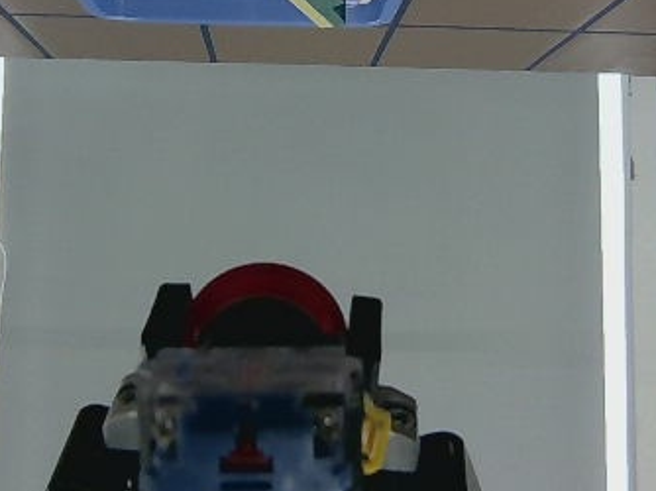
> the depth at the surface at (118, 107)? Answer in a sentence.
The surface at (118, 107) is at a depth of 2.49 metres.
> What's the range from the camera to the surface at (268, 442)? Answer in a sentence.
The distance between the lens and the surface at (268, 442) is 0.15 metres.
> Report the depth value at the surface at (42, 128). Answer in a sentence.
Relative to the camera, the surface at (42, 128) sits at a depth of 2.48 metres.
> Along the viewing direction, how far away is the surface at (546, 356)? Answer in a sentence.
Measured from the camera, the surface at (546, 356) is 2.55 metres away.
> I'm trying to figure out if the surface at (107, 179) or the surface at (407, 55) is closer to the camera. Which? Answer in a sentence.
Weighing the surface at (107, 179) against the surface at (407, 55) for camera distance, the nearer is the surface at (407, 55).
> What depth does the camera see the surface at (93, 446) at? Answer in a sentence.
From the lens, the surface at (93, 446) is about 0.23 metres away.
